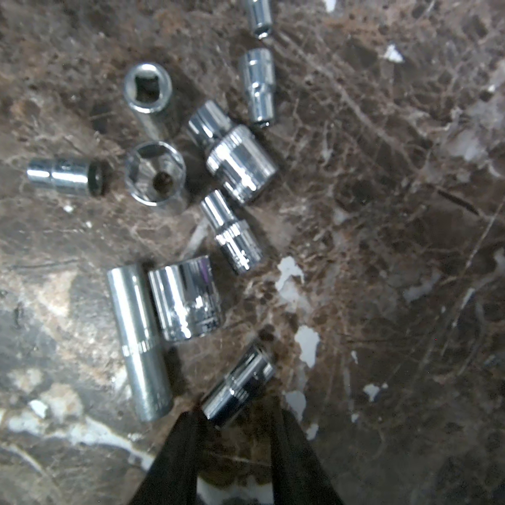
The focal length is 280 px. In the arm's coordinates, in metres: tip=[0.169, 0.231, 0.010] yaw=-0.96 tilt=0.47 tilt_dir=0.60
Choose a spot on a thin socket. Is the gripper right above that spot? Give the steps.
Thin socket: pixel (139, 330)
Spot straight below the gripper: (233, 419)
Offset right in the picture ~ -0.028 m
Offset up in the picture ~ 0.030 m
Picture right, in the arm's axes = (cos(yaw), sin(yaw)) = (cos(-0.96), sin(-0.96)) = (0.574, -0.819)
Picture up, in the arm's axes = (-sin(yaw), cos(yaw)) = (0.819, 0.574)
Move = offset right * picture right + offset up * picture up = -0.028 * (0.574, -0.819) + 0.030 * (0.819, 0.574) = (0.008, 0.040) m
Goal = tip + move = (0.169, 0.231) + (0.008, 0.040) = (0.177, 0.271) m
Distance to move = sqrt(0.008**2 + 0.040**2) = 0.041 m
Lined up (within 0.02 m)? 0.041 >= 0.02, so no
